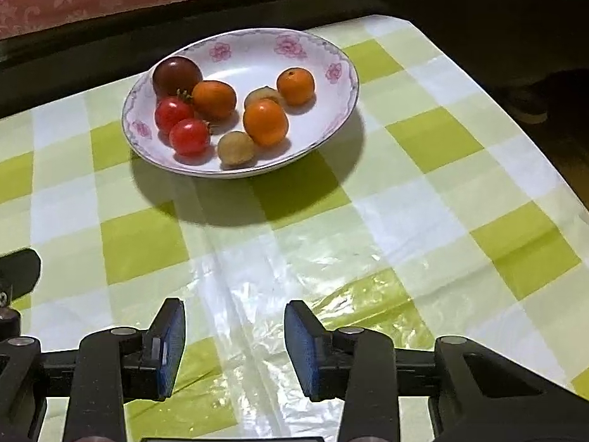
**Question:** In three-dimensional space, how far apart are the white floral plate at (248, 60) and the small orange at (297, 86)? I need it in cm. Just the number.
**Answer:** 8

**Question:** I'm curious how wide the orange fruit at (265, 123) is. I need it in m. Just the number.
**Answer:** 0.03

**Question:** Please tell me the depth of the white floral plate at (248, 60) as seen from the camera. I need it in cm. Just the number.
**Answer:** 42

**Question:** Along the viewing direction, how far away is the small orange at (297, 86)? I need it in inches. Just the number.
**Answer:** 14

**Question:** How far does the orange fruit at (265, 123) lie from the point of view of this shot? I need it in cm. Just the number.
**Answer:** 33

